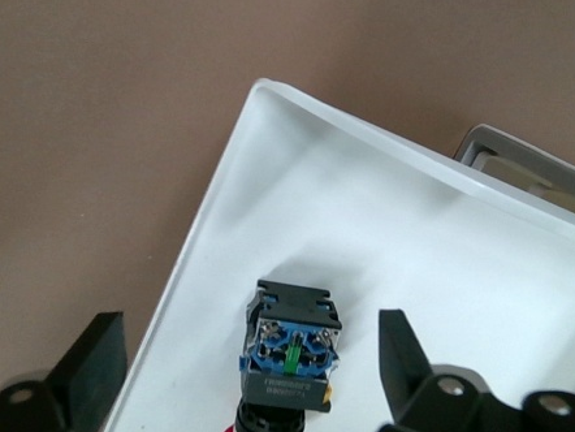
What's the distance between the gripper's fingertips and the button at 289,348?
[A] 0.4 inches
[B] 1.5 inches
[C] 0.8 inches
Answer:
B
